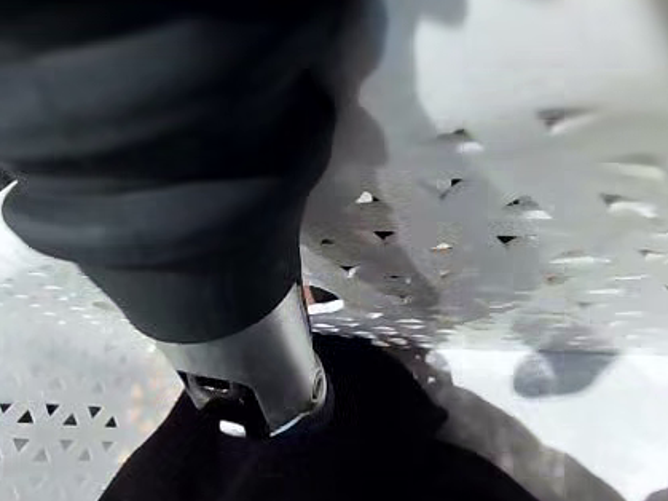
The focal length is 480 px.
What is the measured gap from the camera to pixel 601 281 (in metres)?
0.121

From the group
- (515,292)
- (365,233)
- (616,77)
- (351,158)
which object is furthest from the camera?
(515,292)

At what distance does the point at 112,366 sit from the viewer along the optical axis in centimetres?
23.3

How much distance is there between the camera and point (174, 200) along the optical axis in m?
0.057

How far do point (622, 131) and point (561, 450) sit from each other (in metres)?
0.177

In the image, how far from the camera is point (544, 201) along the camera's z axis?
86mm

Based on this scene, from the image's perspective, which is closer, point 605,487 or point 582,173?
point 582,173

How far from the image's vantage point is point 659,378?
188 mm

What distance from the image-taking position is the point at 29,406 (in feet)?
0.685

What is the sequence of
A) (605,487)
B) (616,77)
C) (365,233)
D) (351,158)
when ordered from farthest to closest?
(605,487) > (365,233) > (351,158) > (616,77)

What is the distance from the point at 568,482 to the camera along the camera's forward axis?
0.631 ft

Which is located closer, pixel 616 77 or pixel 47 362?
pixel 616 77

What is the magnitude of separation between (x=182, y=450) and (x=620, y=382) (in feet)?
0.586

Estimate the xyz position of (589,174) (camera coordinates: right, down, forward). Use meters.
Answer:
(0.041, -0.012, 0.076)

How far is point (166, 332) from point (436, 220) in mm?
56

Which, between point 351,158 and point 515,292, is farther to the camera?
point 515,292

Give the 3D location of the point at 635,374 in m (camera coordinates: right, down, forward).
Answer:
(0.125, 0.051, 0.194)

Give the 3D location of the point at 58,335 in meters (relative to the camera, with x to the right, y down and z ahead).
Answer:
(-0.119, 0.037, 0.210)

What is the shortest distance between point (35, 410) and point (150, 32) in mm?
221

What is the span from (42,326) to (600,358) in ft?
0.777

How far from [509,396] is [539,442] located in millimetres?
23

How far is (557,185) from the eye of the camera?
0.080 m

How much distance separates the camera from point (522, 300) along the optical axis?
14.6 centimetres
